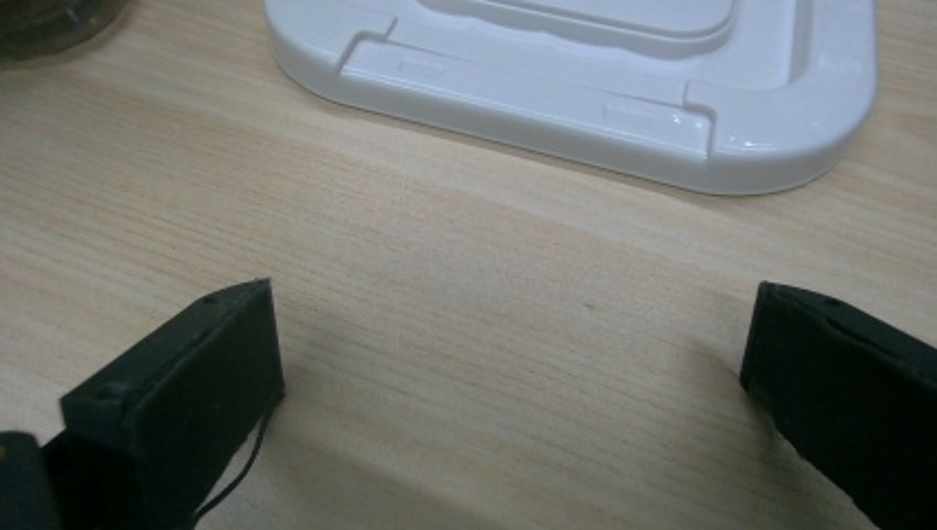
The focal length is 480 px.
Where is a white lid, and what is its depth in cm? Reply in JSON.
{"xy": [774, 122], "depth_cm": 11.2}
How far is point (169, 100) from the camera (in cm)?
13.2
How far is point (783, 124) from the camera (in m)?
0.112
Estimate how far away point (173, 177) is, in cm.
12.0
